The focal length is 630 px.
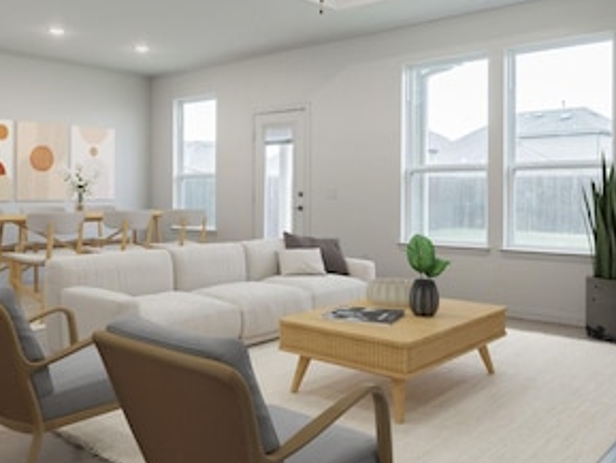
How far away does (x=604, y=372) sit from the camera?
13.7 ft

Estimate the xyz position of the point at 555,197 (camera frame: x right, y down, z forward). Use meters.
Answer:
(2.21, -0.32, 5.82)

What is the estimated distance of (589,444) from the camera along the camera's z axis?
3.04 meters

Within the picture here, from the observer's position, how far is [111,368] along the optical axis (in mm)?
1772

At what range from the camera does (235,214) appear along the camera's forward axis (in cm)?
828

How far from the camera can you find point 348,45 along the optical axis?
276 inches

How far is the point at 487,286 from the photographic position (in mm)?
6158

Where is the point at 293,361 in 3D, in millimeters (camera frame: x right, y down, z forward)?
(-115, 857, 4251)

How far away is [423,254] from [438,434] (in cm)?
117

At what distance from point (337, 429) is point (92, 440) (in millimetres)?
1449

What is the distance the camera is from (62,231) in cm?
594

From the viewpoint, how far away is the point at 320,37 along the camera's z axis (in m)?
6.99

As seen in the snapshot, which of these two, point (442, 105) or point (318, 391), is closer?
point (318, 391)

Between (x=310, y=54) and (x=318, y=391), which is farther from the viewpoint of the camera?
(x=310, y=54)

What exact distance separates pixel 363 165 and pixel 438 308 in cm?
320

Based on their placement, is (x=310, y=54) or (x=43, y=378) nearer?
(x=43, y=378)

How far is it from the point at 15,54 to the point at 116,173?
2075mm

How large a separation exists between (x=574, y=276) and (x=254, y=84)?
4.39m

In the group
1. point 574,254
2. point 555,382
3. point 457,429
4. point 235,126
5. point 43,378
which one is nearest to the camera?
point 43,378

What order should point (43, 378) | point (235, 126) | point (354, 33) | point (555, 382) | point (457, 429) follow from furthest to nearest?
point (235, 126) > point (354, 33) > point (555, 382) > point (457, 429) > point (43, 378)

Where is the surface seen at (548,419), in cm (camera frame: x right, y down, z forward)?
(121, 94, 334)

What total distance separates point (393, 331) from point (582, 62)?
355 cm

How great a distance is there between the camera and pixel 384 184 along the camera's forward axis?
6.79 meters
